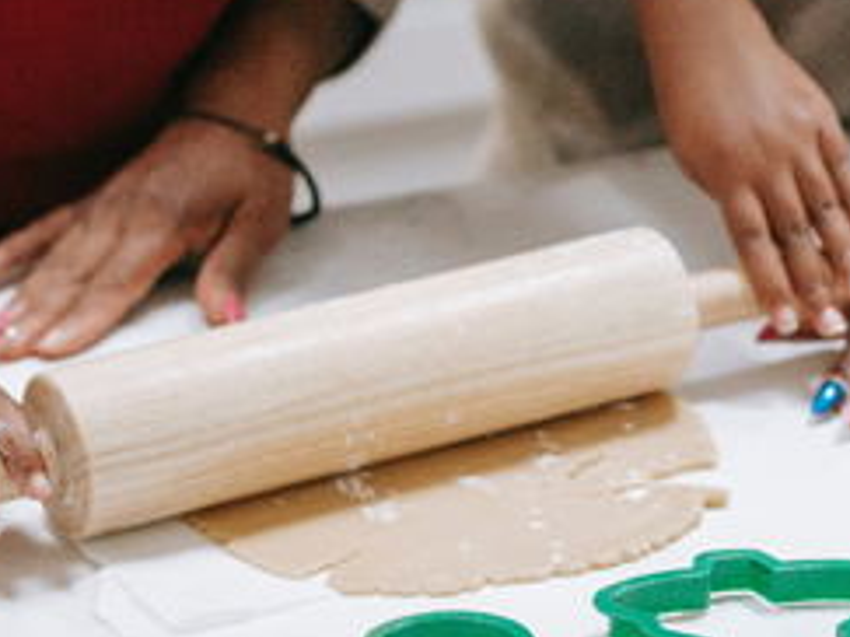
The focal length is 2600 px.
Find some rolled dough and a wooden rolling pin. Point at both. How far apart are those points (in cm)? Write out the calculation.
Rolled dough: at (484, 505), depth: about 89.3 cm
Wooden rolling pin: at (341, 390), depth: about 88.5 cm
Offset in the image plane: about 6.3 cm
Depth offset = 89.3 - 88.5 = 0.8 cm
Straight-line distance = sqrt(offset in the image plane^2 + depth offset^2) = sqrt(6.3^2 + 0.8^2) = 6.4 cm
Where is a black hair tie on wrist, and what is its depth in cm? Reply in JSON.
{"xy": [271, 148], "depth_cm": 107.7}
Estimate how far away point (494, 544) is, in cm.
86.7
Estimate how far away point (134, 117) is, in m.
1.084
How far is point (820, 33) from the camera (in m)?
1.150
